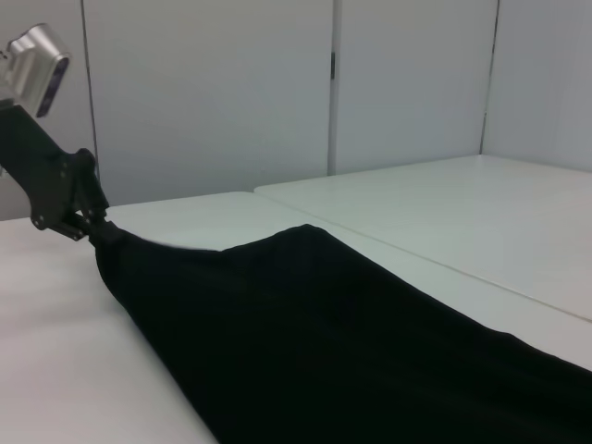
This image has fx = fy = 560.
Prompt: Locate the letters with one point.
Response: This photo doesn't show any letters.

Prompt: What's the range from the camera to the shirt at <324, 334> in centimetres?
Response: 41.6cm

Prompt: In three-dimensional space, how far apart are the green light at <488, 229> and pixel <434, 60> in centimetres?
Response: I can't see the green light here.

